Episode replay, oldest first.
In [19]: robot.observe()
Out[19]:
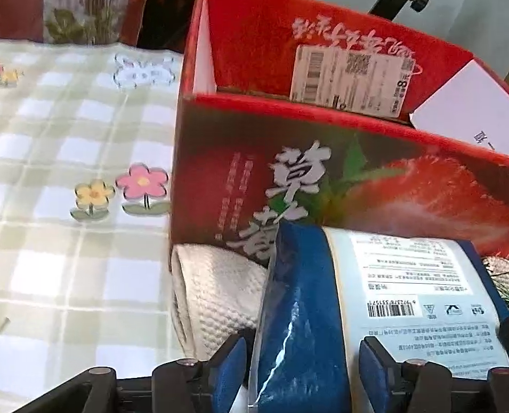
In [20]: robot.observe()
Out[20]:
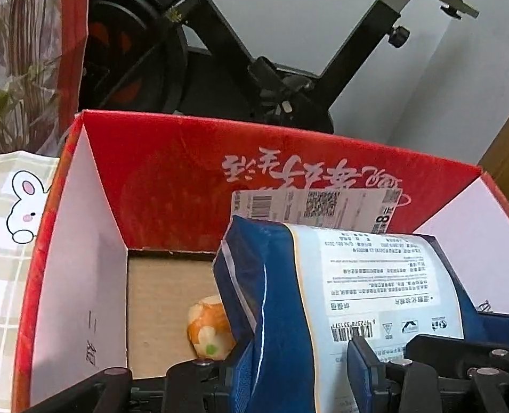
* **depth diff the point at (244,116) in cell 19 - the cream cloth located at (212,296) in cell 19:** -27 millimetres
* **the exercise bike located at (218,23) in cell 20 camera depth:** 851 millimetres
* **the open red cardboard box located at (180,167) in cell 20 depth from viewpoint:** 248 millimetres
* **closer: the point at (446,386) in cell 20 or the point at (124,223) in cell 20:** the point at (446,386) in cell 20
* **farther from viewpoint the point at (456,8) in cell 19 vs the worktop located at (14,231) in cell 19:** the point at (456,8) in cell 19
